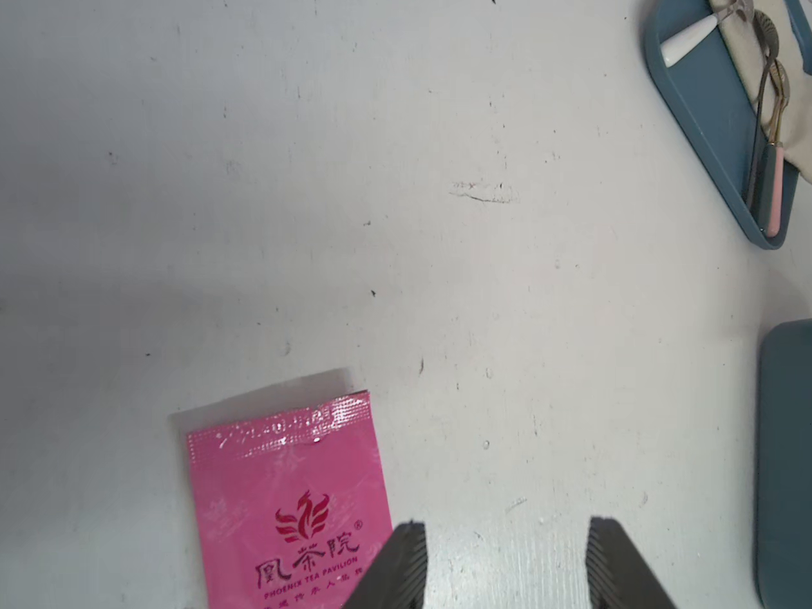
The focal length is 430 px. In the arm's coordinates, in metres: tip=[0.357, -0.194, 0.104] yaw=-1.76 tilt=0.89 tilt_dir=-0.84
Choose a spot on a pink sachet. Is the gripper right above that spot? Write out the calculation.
Pink sachet: at (289, 488)
Spot straight below the gripper: (339, 456)
Gap right in the image: about -0.017 m
Gap up in the image: about -0.007 m
Image right, in the arm's axes = (cos(yaw), sin(yaw)) = (cos(-1.76), sin(-1.76)) = (-0.188, -0.982)
Image up, in the arm's axes = (-sin(yaw), cos(yaw)) = (0.982, -0.188)
Move = gap right * image right + gap up * image up = -0.017 * (-0.188, -0.982) + (-0.007) * (0.982, -0.188) = (-0.004, 0.018) m
Target = tip + move = (0.357, -0.194) + (-0.004, 0.018) = (0.353, -0.176) m
Length of the move = sqrt((-0.004)^2 + 0.018^2) = 0.018 m
Lined up (within 0.02 m)? 0.018 < 0.02, so yes
